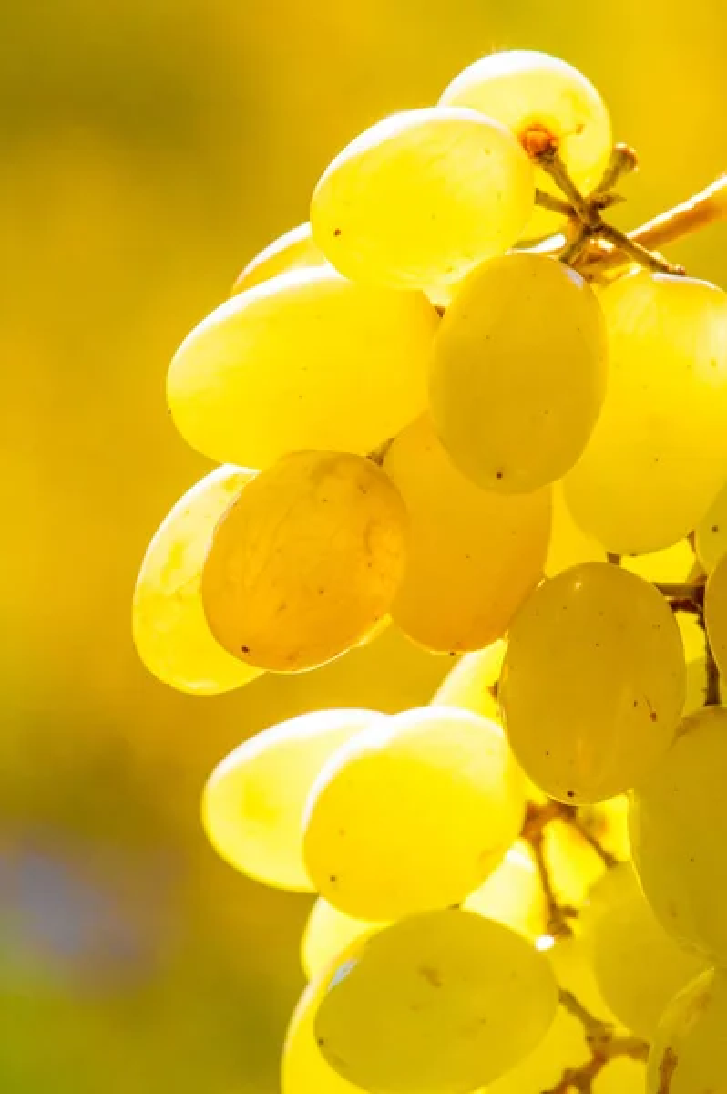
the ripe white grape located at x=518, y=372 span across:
0.6 inches
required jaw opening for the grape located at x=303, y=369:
0.7 inches
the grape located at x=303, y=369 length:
1.0 inches
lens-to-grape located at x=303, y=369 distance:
7.0 inches
